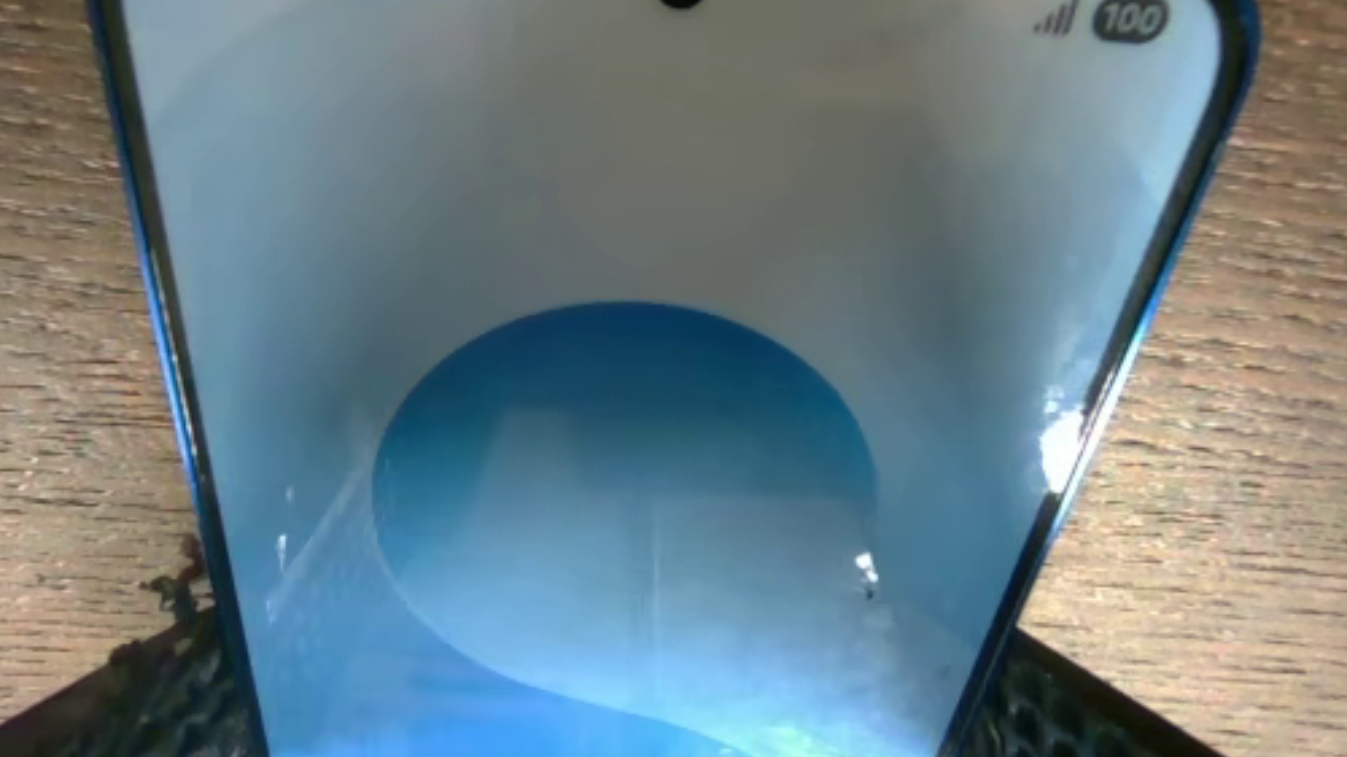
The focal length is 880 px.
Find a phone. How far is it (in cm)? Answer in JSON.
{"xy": [666, 187], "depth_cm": 6.6}
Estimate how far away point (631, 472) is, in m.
0.079
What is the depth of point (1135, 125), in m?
0.063
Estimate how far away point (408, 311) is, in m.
0.072
